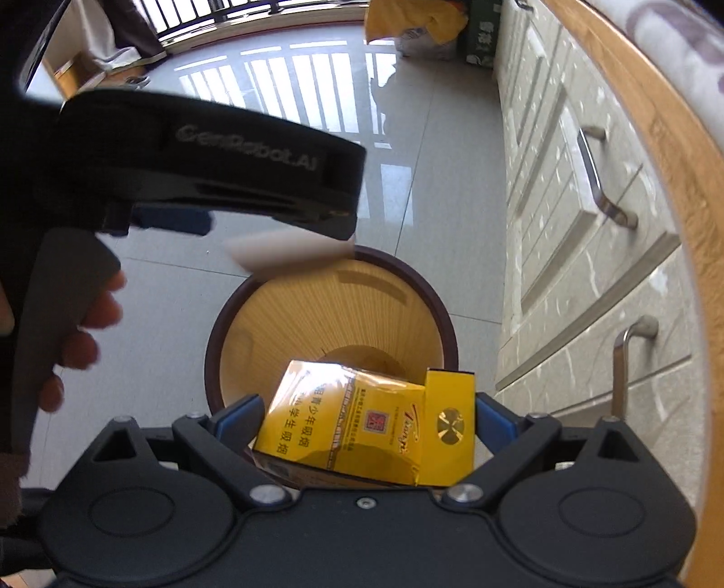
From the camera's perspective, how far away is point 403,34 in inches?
34.09

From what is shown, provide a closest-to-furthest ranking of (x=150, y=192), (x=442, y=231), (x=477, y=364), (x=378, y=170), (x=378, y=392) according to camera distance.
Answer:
(x=150, y=192) → (x=378, y=392) → (x=477, y=364) → (x=442, y=231) → (x=378, y=170)

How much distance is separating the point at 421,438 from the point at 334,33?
1.756m

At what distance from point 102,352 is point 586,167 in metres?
0.925

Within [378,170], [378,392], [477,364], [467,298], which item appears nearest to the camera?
[378,392]

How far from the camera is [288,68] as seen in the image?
41.67 inches

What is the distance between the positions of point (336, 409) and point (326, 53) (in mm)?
1491

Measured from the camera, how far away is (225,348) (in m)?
0.331

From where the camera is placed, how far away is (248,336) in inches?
14.51

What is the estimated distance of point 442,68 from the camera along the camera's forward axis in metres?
0.948

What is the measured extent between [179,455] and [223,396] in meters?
0.254

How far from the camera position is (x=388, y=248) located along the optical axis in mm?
657

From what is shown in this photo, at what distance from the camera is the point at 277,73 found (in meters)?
1.046

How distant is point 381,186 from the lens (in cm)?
72.8

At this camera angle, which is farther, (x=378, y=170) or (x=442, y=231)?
(x=378, y=170)

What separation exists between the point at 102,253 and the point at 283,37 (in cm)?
184.8

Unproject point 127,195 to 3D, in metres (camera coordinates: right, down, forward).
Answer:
(-0.070, -0.034, 0.074)

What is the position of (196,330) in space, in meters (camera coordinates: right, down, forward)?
(-0.354, 0.033, 0.621)

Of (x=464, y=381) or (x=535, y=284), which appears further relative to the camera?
(x=535, y=284)

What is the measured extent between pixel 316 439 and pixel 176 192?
0.307 feet

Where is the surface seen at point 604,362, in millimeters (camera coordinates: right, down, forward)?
(148, 30, 174)

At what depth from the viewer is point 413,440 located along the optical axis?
0.117 meters

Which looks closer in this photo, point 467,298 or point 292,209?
point 292,209
